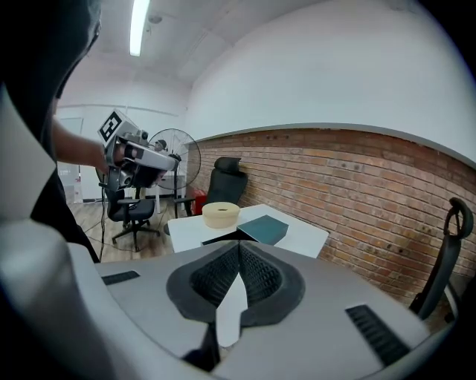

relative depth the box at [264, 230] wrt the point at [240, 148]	-79.6 cm
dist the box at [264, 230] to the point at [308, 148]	69.2 cm
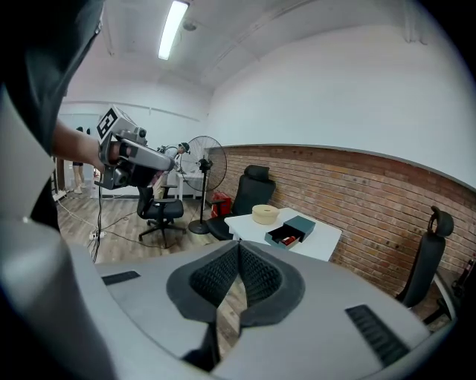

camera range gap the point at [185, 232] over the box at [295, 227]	100.2 cm
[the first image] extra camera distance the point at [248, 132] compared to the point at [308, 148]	40.9 cm
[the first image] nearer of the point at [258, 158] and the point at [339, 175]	the point at [339, 175]
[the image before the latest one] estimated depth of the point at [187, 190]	275.9 cm
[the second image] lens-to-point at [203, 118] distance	278.6 cm
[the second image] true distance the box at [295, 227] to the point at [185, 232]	162.8 cm
